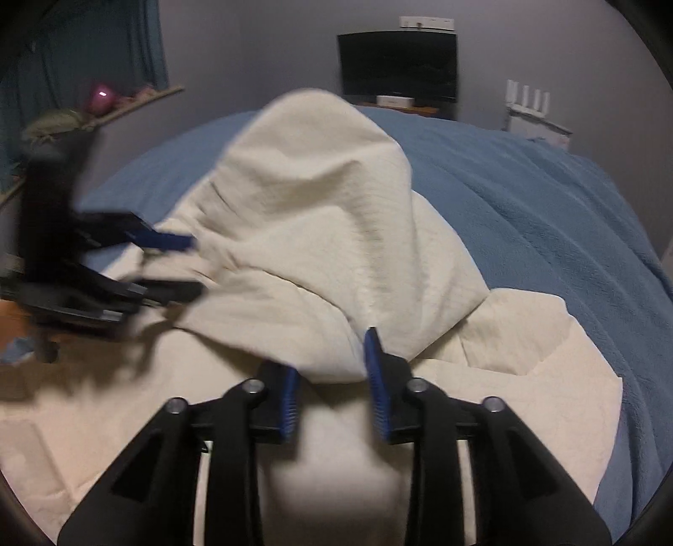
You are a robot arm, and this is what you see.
Which of pixel 242,125 and the dark screen near 397,69 is at the greater distance from the camera? The dark screen near 397,69.
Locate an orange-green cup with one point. Not in frame.
Which one is closer up, pixel 284,406 or pixel 356,243? Pixel 284,406.
Measure the straight-line distance from the bed near 547,218 to pixel 481,385. [millimetres] A rough figure will do. Spell it out. Two hundred sixty-seven millimetres.
Find the distance between pixel 522,353 and the camera. [millimetres] A rough figure will do. Spell it out. One hundred thirty-six millimetres.
